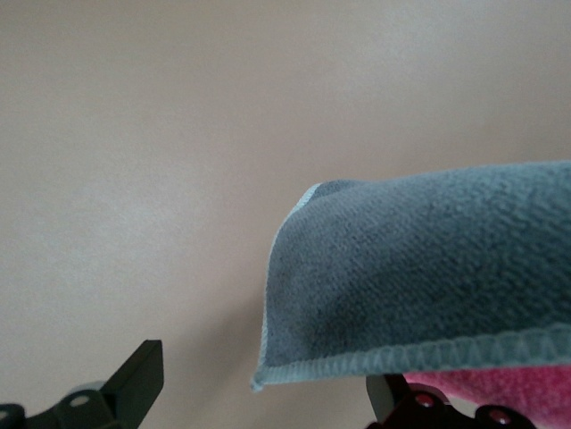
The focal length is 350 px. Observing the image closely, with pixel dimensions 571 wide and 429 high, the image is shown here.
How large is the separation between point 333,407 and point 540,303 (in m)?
0.294

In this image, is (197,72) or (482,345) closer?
(482,345)

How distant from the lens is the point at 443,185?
0.117 m

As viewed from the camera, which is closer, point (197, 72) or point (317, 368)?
point (317, 368)

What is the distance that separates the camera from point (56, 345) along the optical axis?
0.917 ft

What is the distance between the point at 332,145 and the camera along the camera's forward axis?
1.211 ft

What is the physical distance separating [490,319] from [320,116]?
307 millimetres

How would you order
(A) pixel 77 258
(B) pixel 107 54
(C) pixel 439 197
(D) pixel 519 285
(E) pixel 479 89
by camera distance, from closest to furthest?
(D) pixel 519 285
(C) pixel 439 197
(A) pixel 77 258
(B) pixel 107 54
(E) pixel 479 89

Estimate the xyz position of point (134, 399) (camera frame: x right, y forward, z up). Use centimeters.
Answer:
(-5.5, 12.2, -6.4)

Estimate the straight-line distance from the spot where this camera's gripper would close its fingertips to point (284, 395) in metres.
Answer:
0.190

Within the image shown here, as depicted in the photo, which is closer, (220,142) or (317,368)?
(317,368)

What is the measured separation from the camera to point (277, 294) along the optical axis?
14.8cm

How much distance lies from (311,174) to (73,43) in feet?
0.827

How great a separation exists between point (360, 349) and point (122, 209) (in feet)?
0.858

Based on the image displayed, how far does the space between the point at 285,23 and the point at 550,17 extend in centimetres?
39.4

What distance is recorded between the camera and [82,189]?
0.981 feet

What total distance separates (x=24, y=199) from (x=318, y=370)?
29.1 cm

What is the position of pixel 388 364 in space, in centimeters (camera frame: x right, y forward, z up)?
(3.1, 10.7, -4.5)

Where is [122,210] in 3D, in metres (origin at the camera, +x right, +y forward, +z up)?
(-0.147, 0.306, 0.007)

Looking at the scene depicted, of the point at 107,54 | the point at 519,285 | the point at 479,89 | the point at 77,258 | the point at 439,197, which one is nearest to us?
the point at 519,285

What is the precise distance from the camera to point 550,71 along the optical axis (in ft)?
1.546

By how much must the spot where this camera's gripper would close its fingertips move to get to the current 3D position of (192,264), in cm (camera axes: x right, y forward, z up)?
(-7.7, 15.2, 2.1)

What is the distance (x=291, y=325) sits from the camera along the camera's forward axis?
0.137 metres

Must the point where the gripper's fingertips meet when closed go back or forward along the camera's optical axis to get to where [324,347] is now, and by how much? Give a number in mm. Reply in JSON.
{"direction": "back", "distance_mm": 40}

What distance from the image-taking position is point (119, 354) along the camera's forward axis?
0.955 ft

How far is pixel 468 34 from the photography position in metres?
0.440

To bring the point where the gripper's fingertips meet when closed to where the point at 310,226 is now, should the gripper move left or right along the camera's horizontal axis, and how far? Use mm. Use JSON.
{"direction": "right", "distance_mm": 19}
